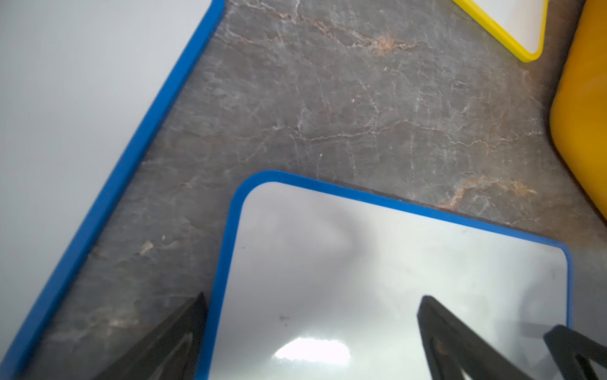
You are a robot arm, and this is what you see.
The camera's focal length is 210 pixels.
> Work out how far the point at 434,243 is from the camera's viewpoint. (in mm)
I'd estimate 144 mm.
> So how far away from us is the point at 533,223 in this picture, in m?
Close to 0.18 m.
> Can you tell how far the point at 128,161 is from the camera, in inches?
Its depth is about 4 in.
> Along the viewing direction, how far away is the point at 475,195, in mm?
It's about 162 mm away.
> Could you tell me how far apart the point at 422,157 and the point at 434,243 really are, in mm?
Estimated: 54 mm.
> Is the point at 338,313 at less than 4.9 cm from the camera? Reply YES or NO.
NO
